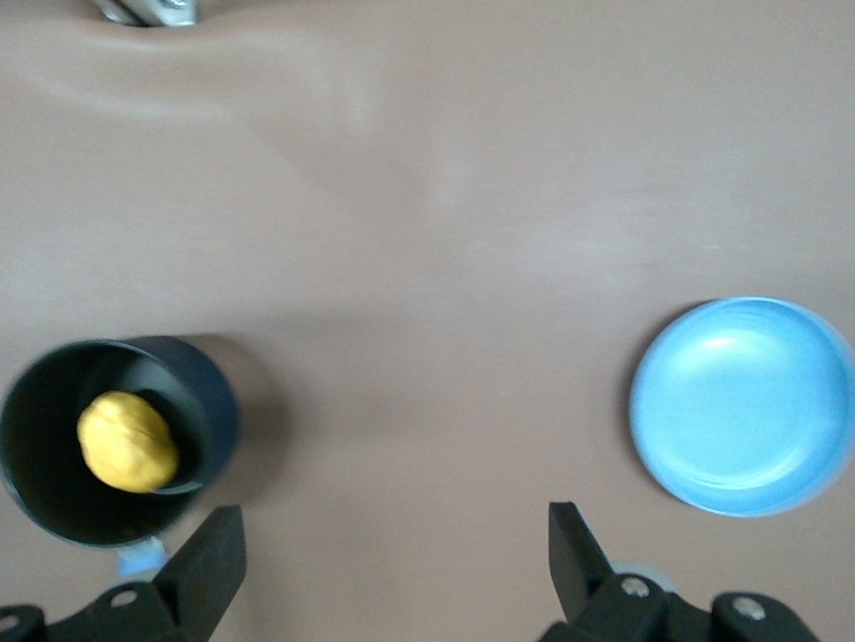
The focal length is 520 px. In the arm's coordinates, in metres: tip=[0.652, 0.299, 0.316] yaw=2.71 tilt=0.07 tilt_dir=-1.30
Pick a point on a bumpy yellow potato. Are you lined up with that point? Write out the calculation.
Bumpy yellow potato: at (126, 440)
Spot straight below the gripper: (430, 365)
Gap right in the image ~ -0.248 m
Gap up in the image ~ -0.050 m
Image right, in the arm's axes = (cos(yaw), sin(yaw)) = (cos(2.71), sin(2.71)) = (-0.908, 0.418)
Image up, in the arm's axes = (-sin(yaw), cos(yaw)) = (-0.418, -0.908)
Move = gap right * image right + gap up * image up = -0.248 * (-0.908, 0.418) + (-0.050) * (-0.418, -0.908) = (0.246, -0.058) m
Goal = tip + move = (0.652, 0.299) + (0.246, -0.058) = (0.898, 0.241) m
Length of the move = sqrt(0.246**2 + (-0.058)**2) = 0.253 m
Lined up (within 0.02 m)? 0.253 >= 0.02, so no
